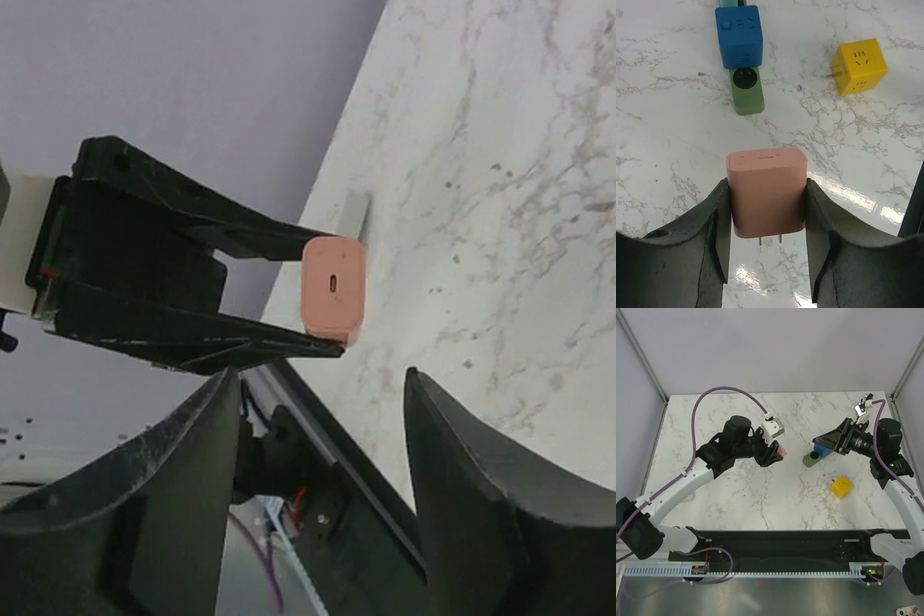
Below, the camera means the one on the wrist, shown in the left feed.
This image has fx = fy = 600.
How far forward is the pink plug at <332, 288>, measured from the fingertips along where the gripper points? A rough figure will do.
9 cm
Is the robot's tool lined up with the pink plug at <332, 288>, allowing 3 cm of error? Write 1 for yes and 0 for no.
0
